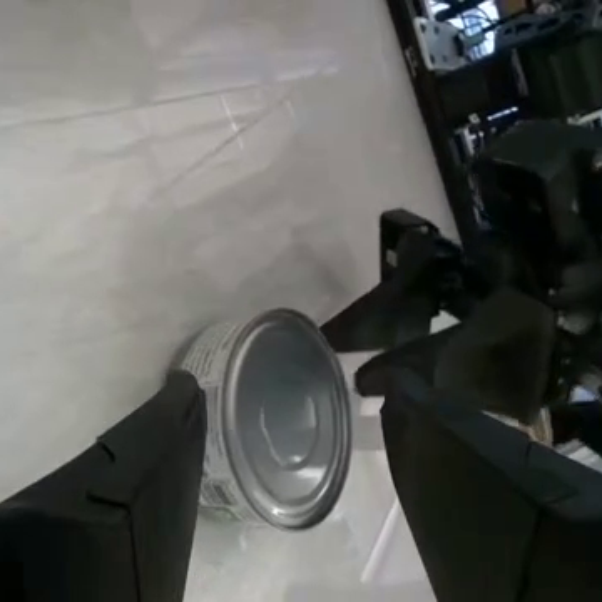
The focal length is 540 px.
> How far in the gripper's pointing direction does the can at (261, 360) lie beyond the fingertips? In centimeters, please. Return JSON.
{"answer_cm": 8.7}
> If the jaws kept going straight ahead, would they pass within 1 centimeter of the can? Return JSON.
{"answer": false}
